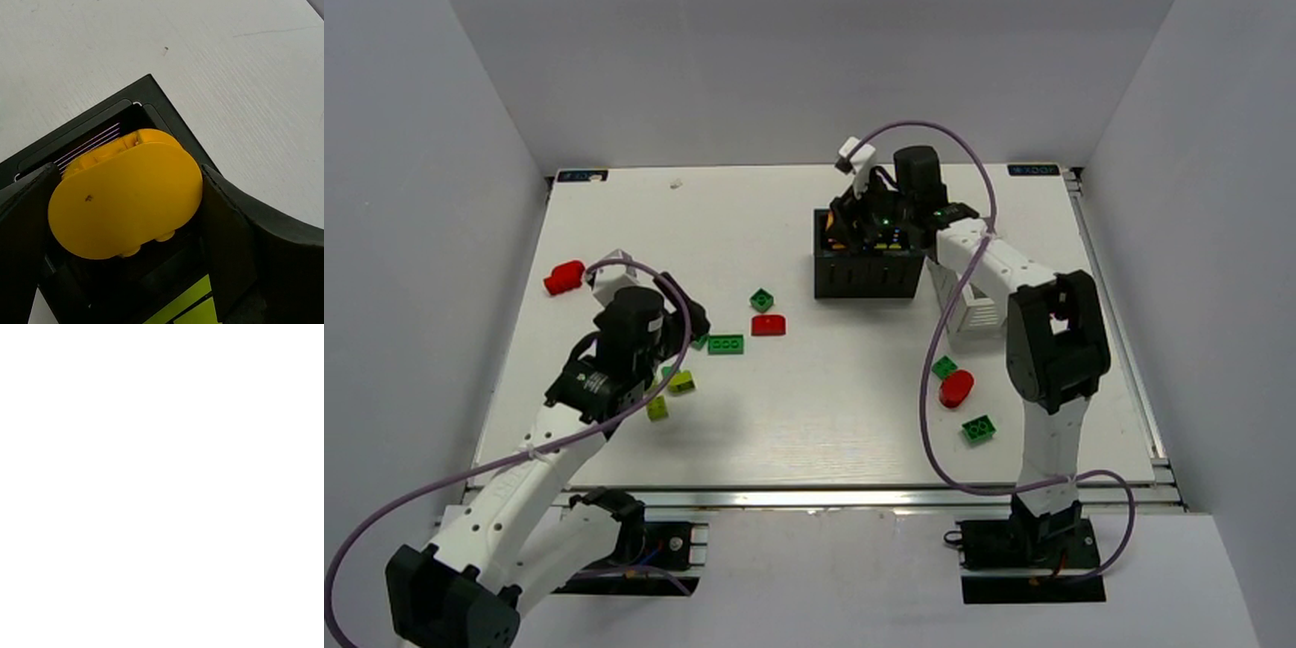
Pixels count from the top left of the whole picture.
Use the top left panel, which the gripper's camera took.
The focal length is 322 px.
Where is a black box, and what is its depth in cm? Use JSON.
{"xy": [67, 135], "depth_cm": 16.7}
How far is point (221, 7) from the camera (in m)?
0.342
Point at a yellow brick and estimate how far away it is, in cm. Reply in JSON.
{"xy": [124, 200], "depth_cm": 12.3}
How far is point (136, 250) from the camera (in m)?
0.129
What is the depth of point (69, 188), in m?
0.119
